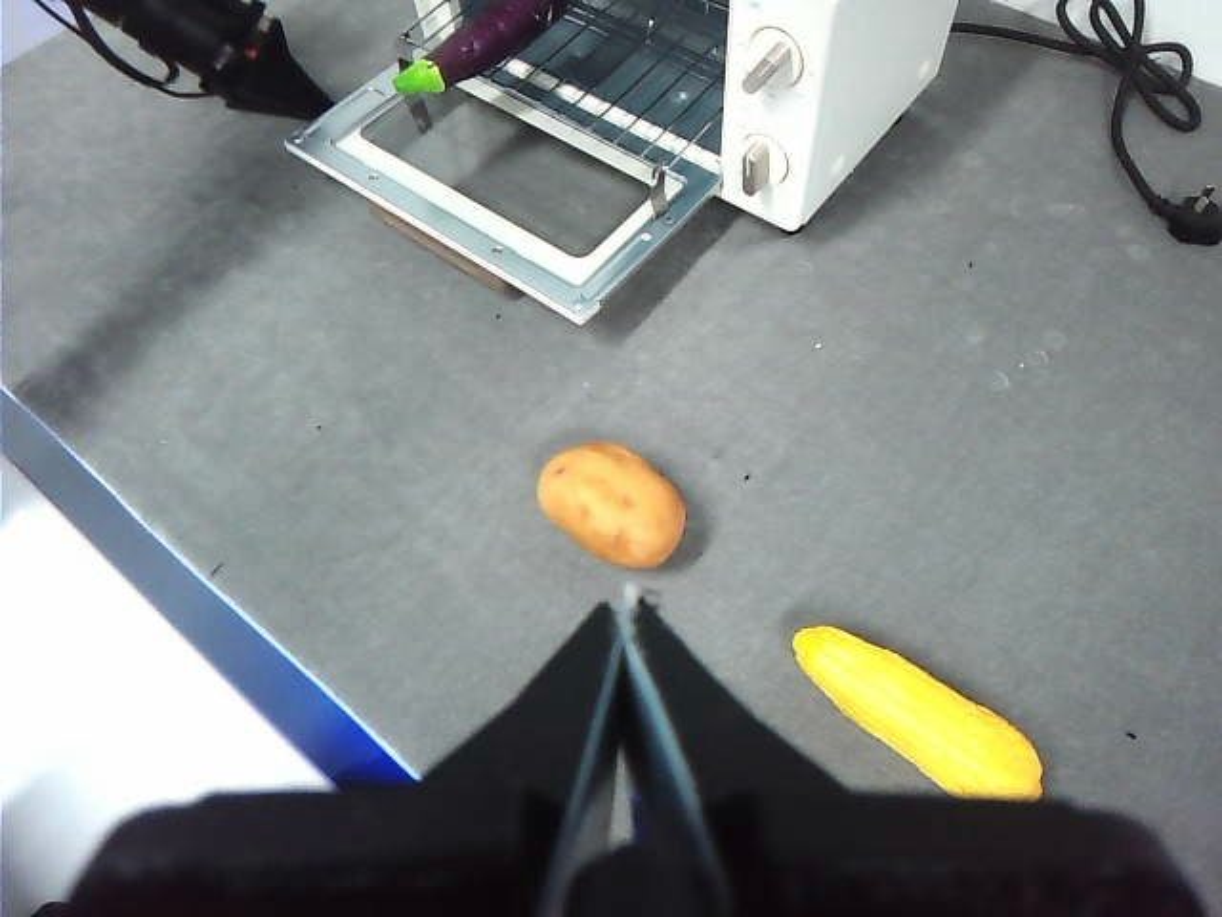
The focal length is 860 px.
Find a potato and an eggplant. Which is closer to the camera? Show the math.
Potato: pixel (604, 495), depth ≈ 47.9 cm
Eggplant: pixel (468, 58), depth ≈ 59.5 cm
Depths: 47.9 < 59.5
Answer: potato
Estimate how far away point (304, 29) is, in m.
0.78
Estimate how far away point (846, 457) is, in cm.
54.5
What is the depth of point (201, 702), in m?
0.49
